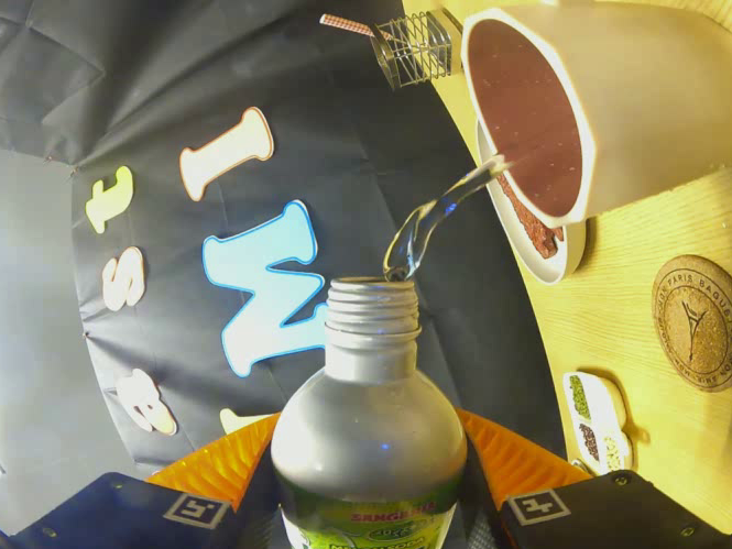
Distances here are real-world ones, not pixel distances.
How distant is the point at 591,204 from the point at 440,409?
0.08 metres

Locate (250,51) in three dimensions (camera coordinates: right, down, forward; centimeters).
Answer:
(-30.0, -65.7, 72.4)

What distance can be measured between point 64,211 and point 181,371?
0.97 m

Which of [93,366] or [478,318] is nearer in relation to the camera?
[478,318]

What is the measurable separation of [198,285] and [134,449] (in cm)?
74.5

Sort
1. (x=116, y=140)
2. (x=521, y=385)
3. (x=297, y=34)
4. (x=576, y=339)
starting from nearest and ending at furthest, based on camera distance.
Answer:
(x=576, y=339) → (x=521, y=385) → (x=297, y=34) → (x=116, y=140)

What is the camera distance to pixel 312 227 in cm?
68.9

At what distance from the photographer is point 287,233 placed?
0.70 metres

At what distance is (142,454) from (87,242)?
0.83 m

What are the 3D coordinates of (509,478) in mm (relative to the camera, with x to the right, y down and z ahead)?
(41, 68, 83)

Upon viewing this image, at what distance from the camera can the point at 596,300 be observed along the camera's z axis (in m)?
0.26

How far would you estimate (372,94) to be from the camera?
0.68 m

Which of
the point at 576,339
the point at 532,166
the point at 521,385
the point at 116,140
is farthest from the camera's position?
the point at 116,140

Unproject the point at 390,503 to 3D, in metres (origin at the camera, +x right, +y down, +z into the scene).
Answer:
(0.007, 0.076, 0.084)

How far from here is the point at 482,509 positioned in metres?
0.07

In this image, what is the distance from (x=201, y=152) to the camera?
0.80m

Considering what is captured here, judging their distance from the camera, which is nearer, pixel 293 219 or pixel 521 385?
pixel 521 385

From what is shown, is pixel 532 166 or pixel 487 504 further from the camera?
pixel 532 166

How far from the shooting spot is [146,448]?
2.760 ft

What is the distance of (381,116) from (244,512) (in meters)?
0.74

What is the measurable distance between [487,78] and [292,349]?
2.124ft

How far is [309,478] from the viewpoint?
89 mm

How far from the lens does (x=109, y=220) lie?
91.8 centimetres
